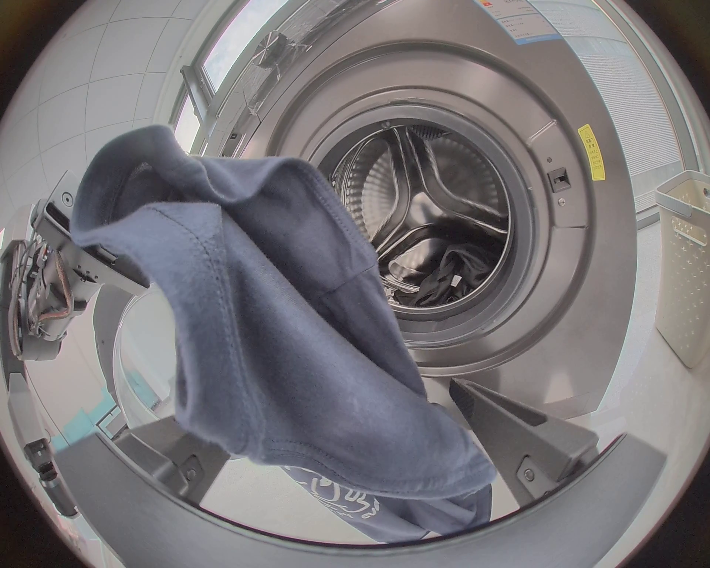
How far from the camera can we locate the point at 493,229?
39.2cm

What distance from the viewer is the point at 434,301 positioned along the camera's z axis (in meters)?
0.360

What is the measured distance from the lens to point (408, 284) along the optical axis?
1.963 ft

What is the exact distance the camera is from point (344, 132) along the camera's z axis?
7.23 inches

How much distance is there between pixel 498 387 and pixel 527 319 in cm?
13.9

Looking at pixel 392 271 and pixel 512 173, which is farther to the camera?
pixel 392 271

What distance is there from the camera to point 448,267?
1.052 feet

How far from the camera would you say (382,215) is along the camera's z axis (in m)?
0.514

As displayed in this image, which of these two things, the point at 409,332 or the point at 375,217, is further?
the point at 375,217

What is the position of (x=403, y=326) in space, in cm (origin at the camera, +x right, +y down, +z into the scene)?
(8.0, 7.2, 30.8)

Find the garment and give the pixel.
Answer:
(296, 332)

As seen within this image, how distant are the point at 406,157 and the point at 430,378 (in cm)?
48.4

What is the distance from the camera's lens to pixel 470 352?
0.248 meters

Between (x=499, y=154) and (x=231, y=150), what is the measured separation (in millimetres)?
390

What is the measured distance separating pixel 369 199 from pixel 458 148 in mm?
268

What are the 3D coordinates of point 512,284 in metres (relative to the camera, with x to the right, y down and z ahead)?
(0.178, 0.001, 0.179)

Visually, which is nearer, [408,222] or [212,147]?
[212,147]

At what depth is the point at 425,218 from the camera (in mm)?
452
